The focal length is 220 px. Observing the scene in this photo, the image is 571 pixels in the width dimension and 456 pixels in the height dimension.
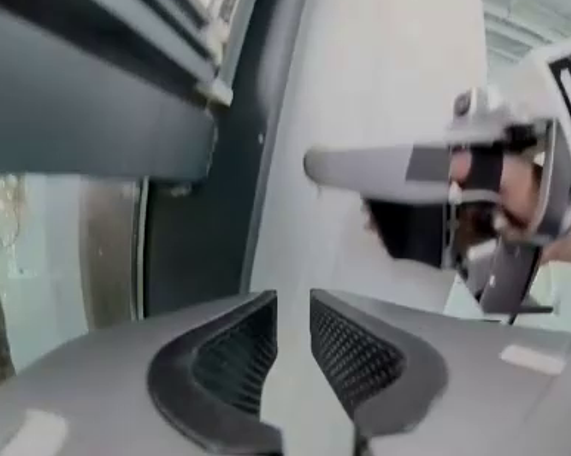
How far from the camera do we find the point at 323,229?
0.783 ft

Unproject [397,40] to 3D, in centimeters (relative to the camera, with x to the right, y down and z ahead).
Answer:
(12.6, -20.4, 17.5)

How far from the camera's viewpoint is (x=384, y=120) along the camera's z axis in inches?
7.92

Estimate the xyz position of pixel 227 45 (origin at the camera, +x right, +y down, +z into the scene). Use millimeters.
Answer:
(-50, -148, 143)

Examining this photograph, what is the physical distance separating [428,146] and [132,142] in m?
0.167

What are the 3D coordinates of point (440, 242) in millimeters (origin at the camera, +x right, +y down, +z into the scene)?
(110, 14, 141)

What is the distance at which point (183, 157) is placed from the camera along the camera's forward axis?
0.559ft

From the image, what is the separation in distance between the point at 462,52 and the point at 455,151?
21.5 cm

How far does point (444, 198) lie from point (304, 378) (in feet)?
0.980

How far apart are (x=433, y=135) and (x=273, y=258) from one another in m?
0.222

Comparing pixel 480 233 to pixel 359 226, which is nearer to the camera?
pixel 480 233

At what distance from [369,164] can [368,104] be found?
0.147m

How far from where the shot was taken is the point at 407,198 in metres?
0.098

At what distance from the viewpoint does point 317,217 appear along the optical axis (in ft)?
0.778

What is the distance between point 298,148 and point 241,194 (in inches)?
3.09

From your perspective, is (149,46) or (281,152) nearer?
(149,46)

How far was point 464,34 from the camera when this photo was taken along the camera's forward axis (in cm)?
15.3

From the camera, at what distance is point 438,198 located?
0.298ft

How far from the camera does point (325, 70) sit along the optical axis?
0.659 ft

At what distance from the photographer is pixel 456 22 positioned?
15.0 centimetres

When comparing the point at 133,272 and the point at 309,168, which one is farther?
the point at 133,272
